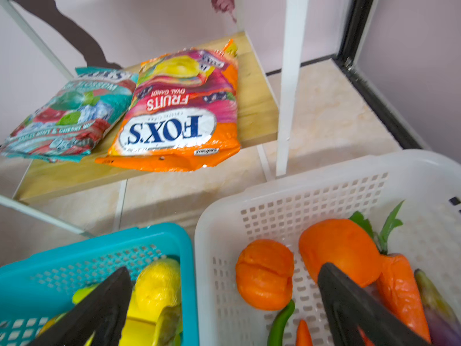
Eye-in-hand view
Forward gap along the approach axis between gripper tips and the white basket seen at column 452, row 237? 7.3 cm
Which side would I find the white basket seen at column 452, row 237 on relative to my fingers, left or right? right
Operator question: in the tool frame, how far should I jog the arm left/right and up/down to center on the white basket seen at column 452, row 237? 22.1 cm to the right, 5.5 cm down
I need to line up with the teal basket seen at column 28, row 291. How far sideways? 24.7 cm to the left
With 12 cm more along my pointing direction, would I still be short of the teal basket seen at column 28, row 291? no
